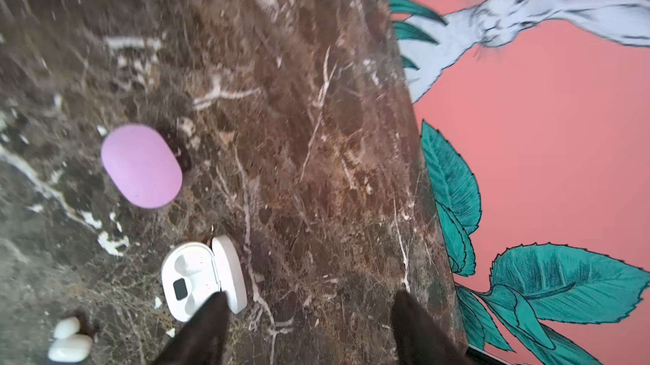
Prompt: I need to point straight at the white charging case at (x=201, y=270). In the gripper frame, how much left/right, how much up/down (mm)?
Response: 87 left, 86 down

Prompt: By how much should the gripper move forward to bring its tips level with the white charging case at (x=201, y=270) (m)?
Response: 0.091

